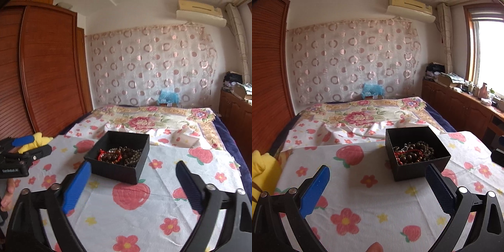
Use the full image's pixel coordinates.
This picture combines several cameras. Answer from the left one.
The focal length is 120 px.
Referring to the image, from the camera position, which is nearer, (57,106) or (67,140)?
(67,140)

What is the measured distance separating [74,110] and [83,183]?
130.7 centimetres

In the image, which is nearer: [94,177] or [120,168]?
[120,168]

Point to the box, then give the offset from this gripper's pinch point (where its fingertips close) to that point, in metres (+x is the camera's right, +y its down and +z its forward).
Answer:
(114, 173), offset (-0.034, 0.061, 0.117)

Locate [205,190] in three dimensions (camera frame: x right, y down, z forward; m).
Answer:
(0.051, 0.042, 0.056)

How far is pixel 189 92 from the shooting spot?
177.2 cm

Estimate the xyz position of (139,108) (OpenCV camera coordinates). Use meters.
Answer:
(0.171, -0.223, 1.470)

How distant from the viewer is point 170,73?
176.7 centimetres

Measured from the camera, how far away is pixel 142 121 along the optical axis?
1183 millimetres

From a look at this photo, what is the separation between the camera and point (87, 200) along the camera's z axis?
212mm

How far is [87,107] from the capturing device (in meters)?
1.449

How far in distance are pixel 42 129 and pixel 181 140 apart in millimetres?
1098

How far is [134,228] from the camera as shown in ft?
0.488

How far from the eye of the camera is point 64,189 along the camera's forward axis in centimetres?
6.5

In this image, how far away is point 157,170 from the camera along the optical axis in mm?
268

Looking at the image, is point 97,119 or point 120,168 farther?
point 97,119

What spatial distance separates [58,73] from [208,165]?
1294 mm

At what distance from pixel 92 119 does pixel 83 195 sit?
1.040 m
